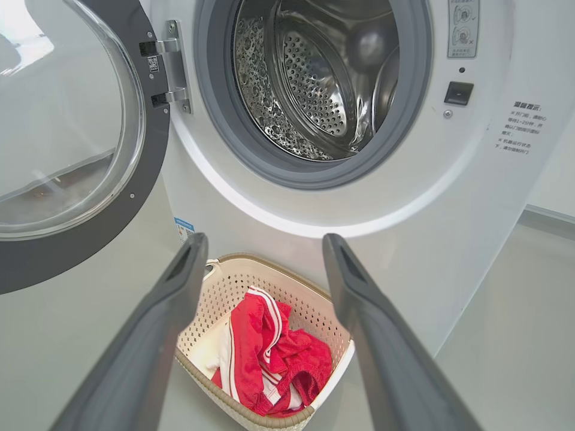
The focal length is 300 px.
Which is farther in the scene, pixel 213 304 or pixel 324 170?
pixel 213 304

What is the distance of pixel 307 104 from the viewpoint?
0.73m

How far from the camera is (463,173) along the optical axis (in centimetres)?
31.6

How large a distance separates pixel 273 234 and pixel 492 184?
30.1 centimetres

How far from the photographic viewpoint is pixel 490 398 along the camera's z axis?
50.2 cm

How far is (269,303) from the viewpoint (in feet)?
1.53

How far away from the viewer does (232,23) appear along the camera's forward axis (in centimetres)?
42.0

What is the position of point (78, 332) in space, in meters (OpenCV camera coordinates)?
(-0.410, 0.232, 0.530)

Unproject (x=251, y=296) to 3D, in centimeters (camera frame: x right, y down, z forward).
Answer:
(-6.0, 13.0, 47.4)

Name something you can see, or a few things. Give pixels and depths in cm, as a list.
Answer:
- basket (230,281): 55.6 cm

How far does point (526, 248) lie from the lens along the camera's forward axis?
814 millimetres

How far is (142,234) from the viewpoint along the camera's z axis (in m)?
0.77

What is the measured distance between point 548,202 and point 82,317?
1163mm

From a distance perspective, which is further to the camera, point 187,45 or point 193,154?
point 193,154

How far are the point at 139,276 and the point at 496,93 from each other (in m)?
0.70

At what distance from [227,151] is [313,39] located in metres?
0.36

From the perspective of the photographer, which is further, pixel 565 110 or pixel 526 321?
pixel 526 321

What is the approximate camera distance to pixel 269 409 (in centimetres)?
41.4
